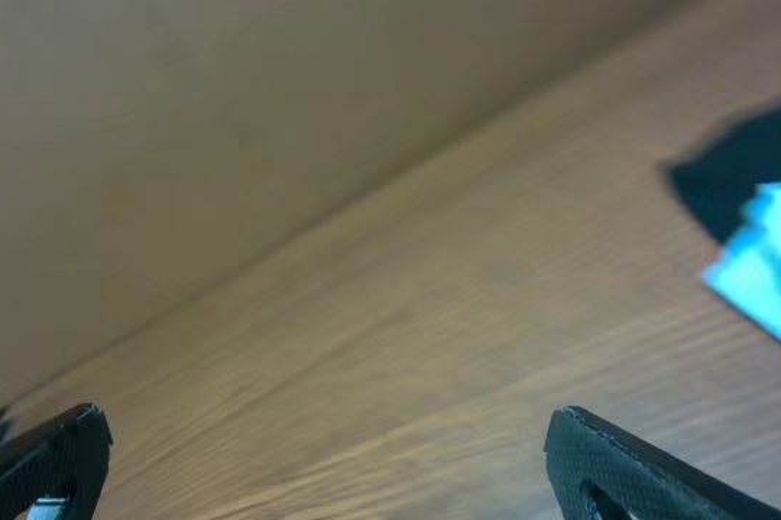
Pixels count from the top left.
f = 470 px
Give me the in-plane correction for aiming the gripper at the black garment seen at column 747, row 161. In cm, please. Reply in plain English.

Slide 28.3 cm to the right and 0.0 cm up.

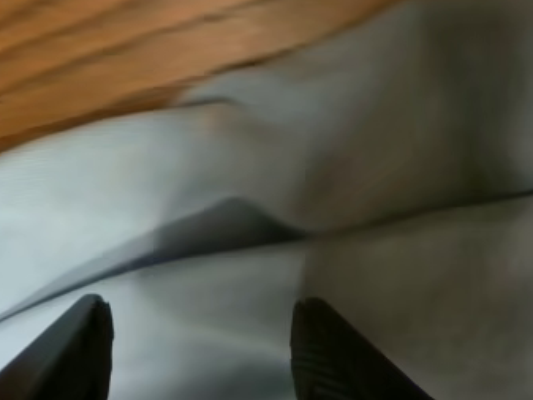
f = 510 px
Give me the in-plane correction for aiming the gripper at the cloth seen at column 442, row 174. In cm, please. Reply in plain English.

Slide 5.0 cm to the right and 2.0 cm up.

